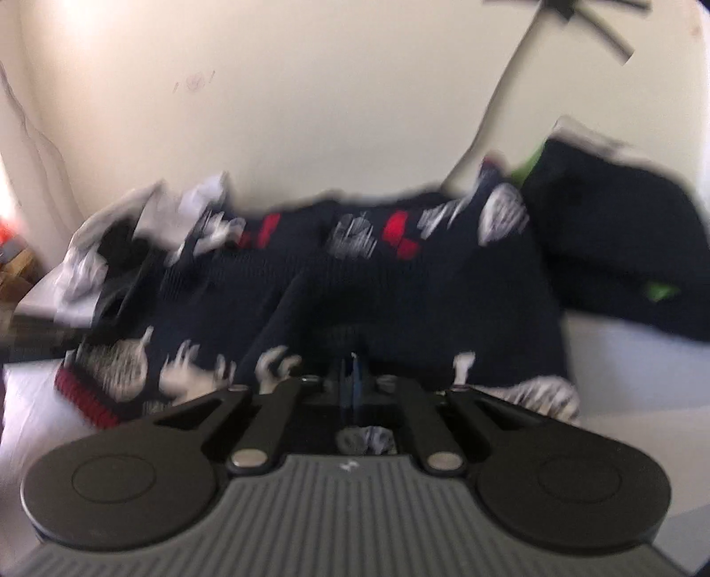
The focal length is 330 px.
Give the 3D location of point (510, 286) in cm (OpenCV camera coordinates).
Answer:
(7.8, -0.7, 15.3)

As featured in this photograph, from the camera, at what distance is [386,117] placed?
0.34 m

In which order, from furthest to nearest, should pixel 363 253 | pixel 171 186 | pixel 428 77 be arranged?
pixel 171 186 → pixel 428 77 → pixel 363 253

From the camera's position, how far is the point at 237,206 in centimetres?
45.6

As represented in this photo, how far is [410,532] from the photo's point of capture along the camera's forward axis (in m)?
0.04

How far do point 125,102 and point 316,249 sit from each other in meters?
0.47

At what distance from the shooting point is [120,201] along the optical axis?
0.36 meters

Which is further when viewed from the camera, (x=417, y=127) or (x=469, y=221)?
(x=417, y=127)

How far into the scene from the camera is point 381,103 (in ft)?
1.07

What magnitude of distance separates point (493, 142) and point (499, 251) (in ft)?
0.78

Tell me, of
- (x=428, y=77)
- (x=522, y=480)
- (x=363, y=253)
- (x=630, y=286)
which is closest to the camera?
(x=522, y=480)

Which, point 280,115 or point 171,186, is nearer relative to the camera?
point 280,115

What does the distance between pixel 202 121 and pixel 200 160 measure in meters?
0.06

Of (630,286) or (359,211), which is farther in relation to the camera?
(359,211)

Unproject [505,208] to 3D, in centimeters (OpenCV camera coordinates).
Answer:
(8.3, -5.2, 16.6)

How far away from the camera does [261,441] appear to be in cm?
6.4

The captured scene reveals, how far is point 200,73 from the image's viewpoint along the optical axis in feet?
1.08

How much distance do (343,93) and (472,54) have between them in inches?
6.07

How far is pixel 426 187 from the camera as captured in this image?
0.38 meters

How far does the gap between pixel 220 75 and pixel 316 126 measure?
0.509 feet

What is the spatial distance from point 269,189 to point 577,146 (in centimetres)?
37.8

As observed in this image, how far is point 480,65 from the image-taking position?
0.27 m

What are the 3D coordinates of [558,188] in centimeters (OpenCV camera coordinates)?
(13.5, -7.5, 18.0)
